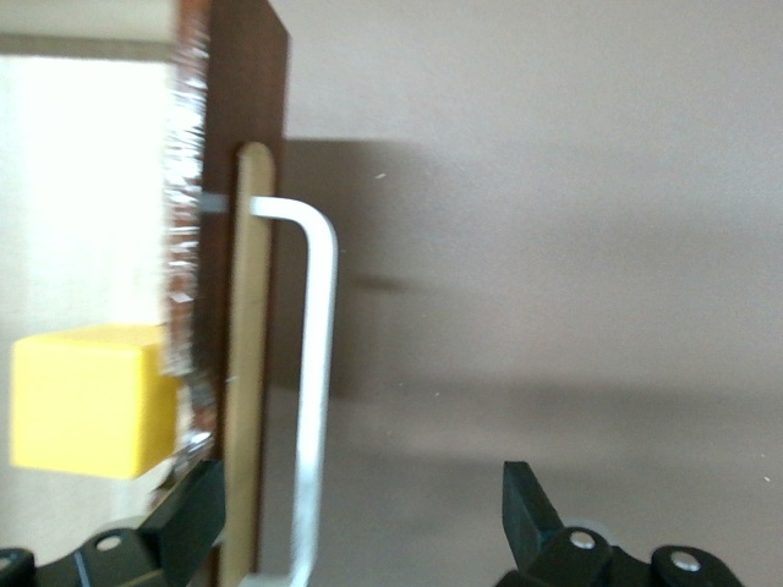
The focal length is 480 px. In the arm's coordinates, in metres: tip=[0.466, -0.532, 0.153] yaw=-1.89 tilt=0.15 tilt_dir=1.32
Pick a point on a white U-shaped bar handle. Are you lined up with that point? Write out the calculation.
White U-shaped bar handle: at (322, 239)
Spot straight below the gripper: (416, 366)
Error right in the image ≈ -0.020 m
Error up in the image ≈ 0.084 m
Image right, in the arm's axes = (cos(yaw), sin(yaw)) = (cos(-1.89), sin(-1.89)) = (-0.314, -0.949)
Image up, in the arm's axes = (-sin(yaw), cos(yaw)) = (0.949, -0.314)
Move = error right × image right + error up × image up = -0.020 × (-0.314, -0.949) + 0.084 × (0.949, -0.314) = (0.086, -0.007) m
New position = tip + move = (0.466, -0.532) + (0.086, -0.007) = (0.552, -0.539) m
Length of the move = √(0.086² + (-0.007)²) = 0.086 m
Lined up (within 0.02 m)? 0.086 ≥ 0.02, so no
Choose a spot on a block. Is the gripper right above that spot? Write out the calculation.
Block: at (93, 402)
Spot straight below the gripper: (416, 366)
Error right in the image ≈ -0.101 m
Error up in the image ≈ 0.025 m, ignoring height (the point only appears below the landing spot because of the viewpoint)
Image right, in the arm's axes = (cos(yaw), sin(yaw)) = (cos(-1.89), sin(-1.89)) = (-0.314, -0.949)
Image up, in the arm's axes = (-sin(yaw), cos(yaw)) = (0.949, -0.314)
Move = error right × image right + error up × image up = -0.101 × (-0.314, -0.949) + 0.025 × (0.949, -0.314) = (0.055, 0.088) m
New position = tip + move = (0.466, -0.532) + (0.055, 0.088) = (0.521, -0.444) m
Length of the move = √(0.055² + 0.088²) = 0.104 m
Lined up (within 0.02 m)? 0.104 ≥ 0.02, so no
